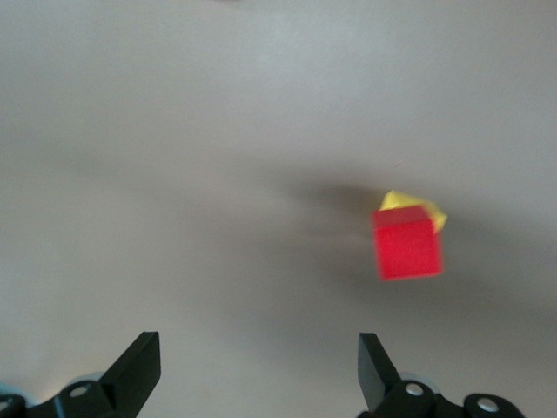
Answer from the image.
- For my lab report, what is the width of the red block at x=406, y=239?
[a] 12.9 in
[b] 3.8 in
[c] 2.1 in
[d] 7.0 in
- [c] 2.1 in
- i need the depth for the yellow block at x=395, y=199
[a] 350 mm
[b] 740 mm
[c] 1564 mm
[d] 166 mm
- [a] 350 mm
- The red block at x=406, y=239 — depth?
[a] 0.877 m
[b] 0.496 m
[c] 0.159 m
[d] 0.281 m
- [d] 0.281 m
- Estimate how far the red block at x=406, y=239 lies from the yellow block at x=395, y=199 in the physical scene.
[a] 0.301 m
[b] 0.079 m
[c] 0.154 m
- [b] 0.079 m
